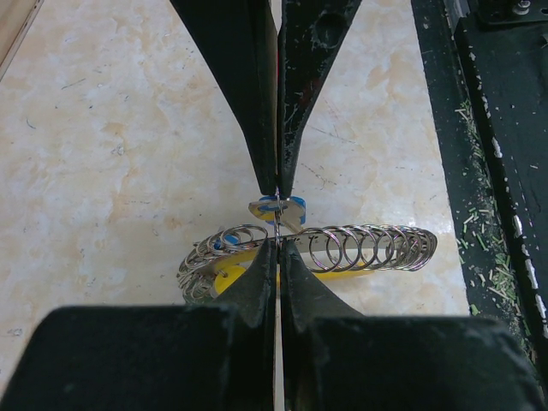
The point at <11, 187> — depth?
Estimated at 28.0 centimeters.
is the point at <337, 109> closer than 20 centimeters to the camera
No
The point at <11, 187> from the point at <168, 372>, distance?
It comes to 33.2 centimeters.
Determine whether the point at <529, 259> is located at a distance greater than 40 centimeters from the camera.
No
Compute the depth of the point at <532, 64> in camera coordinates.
About 27.9 centimeters from the camera.
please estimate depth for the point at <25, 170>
Approximately 28.6 centimeters.
